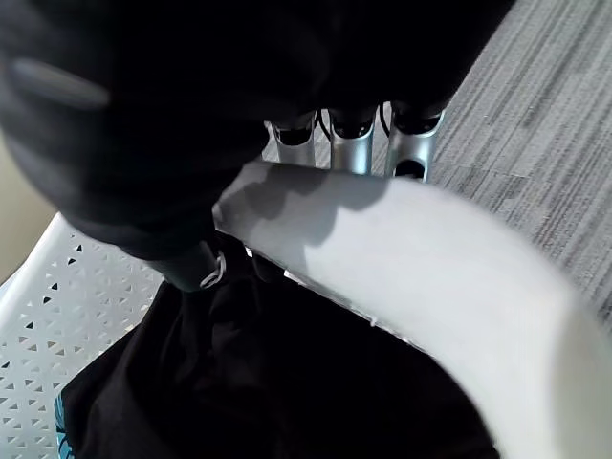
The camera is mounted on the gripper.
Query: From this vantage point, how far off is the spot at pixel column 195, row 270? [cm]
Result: 10.6
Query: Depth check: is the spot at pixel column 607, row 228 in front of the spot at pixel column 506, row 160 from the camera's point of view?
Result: yes
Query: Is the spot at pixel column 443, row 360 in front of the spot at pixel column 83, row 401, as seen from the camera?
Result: yes
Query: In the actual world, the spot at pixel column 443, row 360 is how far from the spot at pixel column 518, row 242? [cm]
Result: 3.7
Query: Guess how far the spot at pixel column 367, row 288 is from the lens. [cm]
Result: 8.9
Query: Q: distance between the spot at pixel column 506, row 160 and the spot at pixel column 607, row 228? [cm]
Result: 17.2
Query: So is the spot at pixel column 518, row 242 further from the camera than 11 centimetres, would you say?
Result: no
